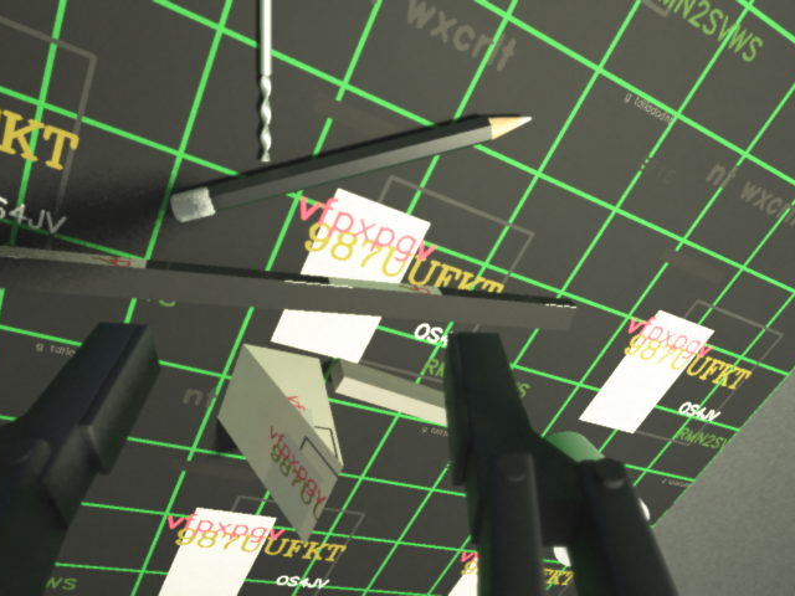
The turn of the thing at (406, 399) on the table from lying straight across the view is 31°.
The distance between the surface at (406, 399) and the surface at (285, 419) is 6.2 centimeters.
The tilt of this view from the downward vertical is 34°.
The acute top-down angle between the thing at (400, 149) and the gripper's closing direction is 11°.
